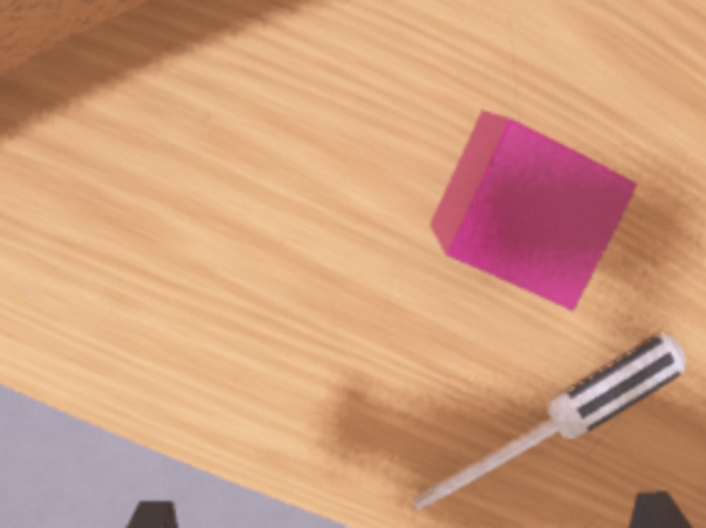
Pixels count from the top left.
### What depth does the camera see the block at (528, 209) at?
Roughly 20.7 cm.

### Checking: how far is the screwdriver at (583, 405) from the block at (528, 209)?
Roughly 9.3 cm.

### Looking at this photo, what's the depth of point (627, 239)?
Roughly 25.7 cm.

### At what distance from the camera does point (348, 365) appear?
Roughly 27.0 cm.

### How much distance separates the camera from the screwdriver at (583, 405)?
Roughly 25.7 cm.

### Need depth of point (199, 380) from the camera.
Roughly 27.1 cm.

